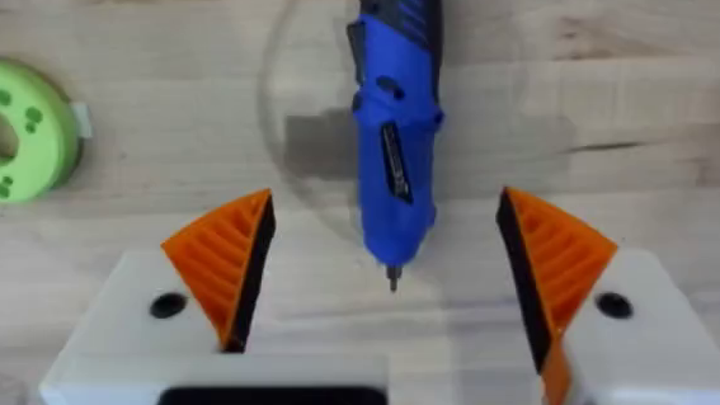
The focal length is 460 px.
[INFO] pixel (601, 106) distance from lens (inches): 11.9
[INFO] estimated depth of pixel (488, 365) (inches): 14.8
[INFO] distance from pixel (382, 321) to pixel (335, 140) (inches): 5.8
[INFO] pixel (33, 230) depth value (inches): 13.3
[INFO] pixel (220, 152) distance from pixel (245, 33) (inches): 3.2
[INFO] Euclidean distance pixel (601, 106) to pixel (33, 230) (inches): 15.8
